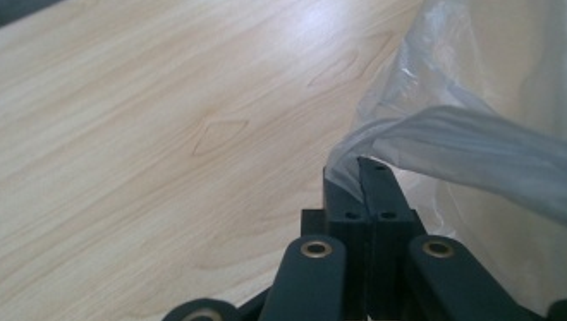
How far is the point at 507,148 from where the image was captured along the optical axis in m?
0.148

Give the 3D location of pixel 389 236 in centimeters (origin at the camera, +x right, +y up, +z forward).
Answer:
(2.3, -1.6, 7.8)

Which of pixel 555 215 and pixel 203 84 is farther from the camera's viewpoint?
pixel 203 84

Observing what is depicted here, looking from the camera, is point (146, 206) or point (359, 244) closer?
point (359, 244)

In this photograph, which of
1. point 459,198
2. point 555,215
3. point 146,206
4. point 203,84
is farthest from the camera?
point 203,84

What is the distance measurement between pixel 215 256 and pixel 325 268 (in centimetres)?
9.4

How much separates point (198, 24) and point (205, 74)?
4.8 centimetres

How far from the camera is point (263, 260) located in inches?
5.80

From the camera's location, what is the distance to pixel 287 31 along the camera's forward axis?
224 mm

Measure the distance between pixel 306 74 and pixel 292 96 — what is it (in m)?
0.017

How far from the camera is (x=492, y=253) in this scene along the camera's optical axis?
0.408 ft

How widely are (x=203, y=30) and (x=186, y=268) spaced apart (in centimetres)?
15.1

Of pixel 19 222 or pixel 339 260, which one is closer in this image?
pixel 339 260

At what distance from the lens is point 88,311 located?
0.148 metres

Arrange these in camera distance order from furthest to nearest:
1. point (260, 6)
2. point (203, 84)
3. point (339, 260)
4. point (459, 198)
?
point (260, 6) → point (203, 84) → point (459, 198) → point (339, 260)

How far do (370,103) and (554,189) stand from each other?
0.288 ft

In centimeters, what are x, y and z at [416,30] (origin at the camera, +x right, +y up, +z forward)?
(7.6, 7.4, 20.7)

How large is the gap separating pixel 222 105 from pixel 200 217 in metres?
0.064

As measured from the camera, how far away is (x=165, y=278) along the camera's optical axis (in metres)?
0.150

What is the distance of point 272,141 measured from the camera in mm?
180

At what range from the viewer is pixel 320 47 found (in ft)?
0.695

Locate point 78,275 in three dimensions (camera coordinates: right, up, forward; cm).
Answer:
(-8.3, -4.7, 15.7)

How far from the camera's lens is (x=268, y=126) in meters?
0.186
